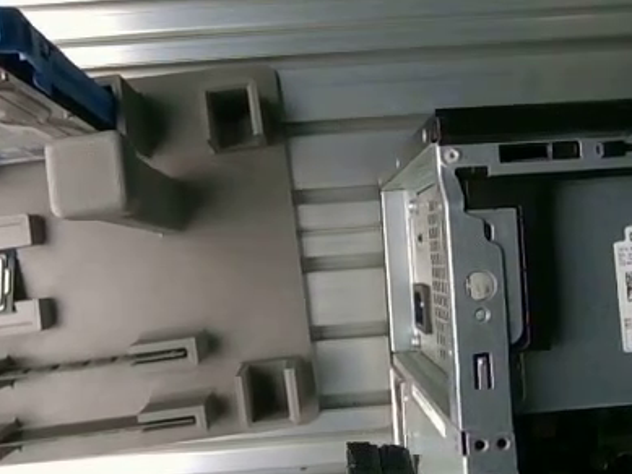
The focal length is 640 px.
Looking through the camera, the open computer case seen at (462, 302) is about 200 mm away.
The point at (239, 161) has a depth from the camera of 368 mm.
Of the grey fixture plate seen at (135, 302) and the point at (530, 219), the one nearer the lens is the point at (530, 219).
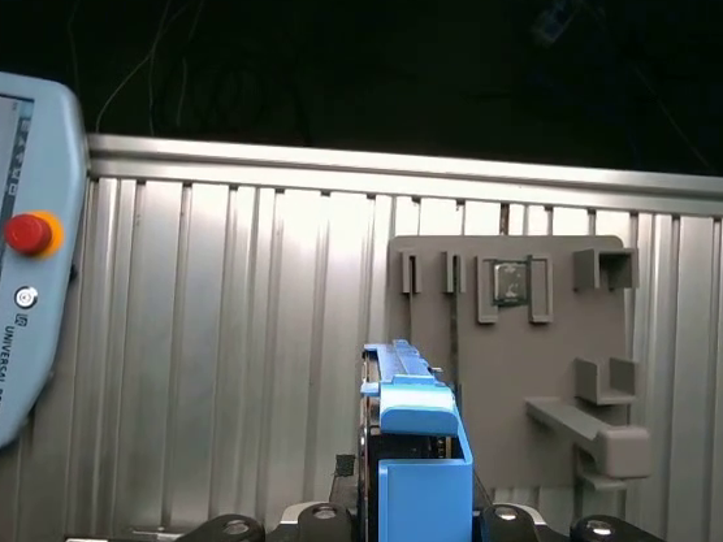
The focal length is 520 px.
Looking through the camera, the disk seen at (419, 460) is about 108 mm away.
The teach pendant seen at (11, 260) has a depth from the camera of 407 mm.
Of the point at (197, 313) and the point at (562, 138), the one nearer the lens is the point at (197, 313).
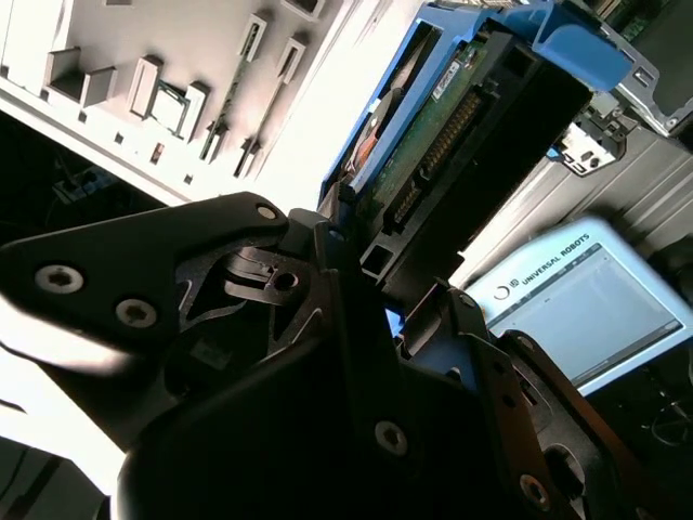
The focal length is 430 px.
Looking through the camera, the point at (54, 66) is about 372 mm away.
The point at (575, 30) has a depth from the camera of 99 mm.
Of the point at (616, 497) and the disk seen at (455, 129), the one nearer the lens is the point at (616, 497).
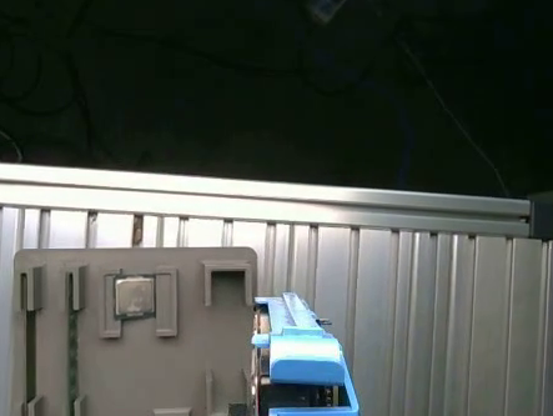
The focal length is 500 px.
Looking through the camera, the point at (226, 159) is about 1298 mm away.
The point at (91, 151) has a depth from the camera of 1250 mm.
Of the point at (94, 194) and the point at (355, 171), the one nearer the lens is the point at (94, 194).
